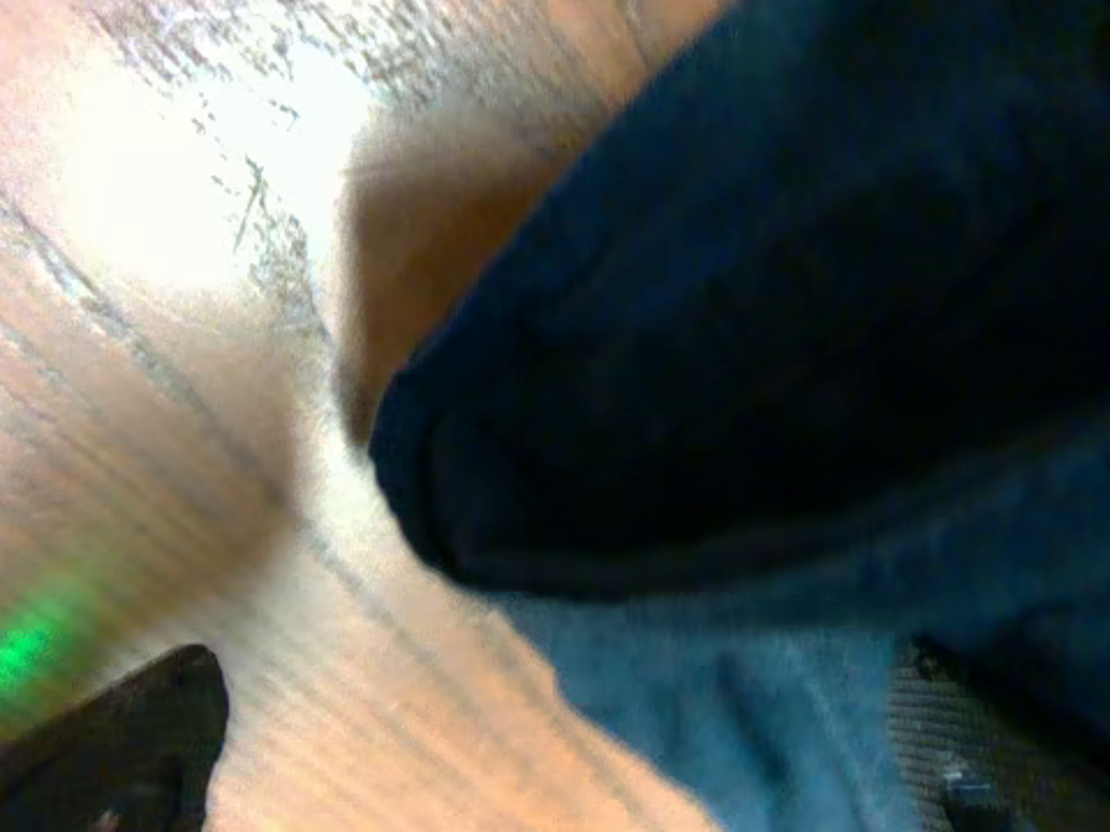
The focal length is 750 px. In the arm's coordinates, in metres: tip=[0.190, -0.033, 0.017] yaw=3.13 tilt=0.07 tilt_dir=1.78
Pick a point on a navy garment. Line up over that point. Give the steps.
Navy garment: at (842, 396)
Where the gripper would land: (550, 572)
Gap right in the picture ≈ 0.041 m
Gap up in the picture ≈ 0.026 m
Picture right, in the arm's axes = (cos(yaw), sin(yaw)) = (cos(3.13), sin(3.13)) = (-1.000, 0.012)
Picture up, in the arm's axes = (-sin(yaw), cos(yaw)) = (-0.012, -1.000)
Move = gap right × picture right + gap up × picture up = 0.041 × (-1.000, 0.012) + 0.026 × (-0.012, -1.000) = (-0.041, -0.026) m
Goal = tip + move = (0.190, -0.033) + (-0.041, -0.026) = (0.149, -0.059) m
Distance to move = √((-0.041)² + (-0.026)²) = 0.049 m
Lined up before moving (within 0.02 m)? 0.049 ≥ 0.02, so no
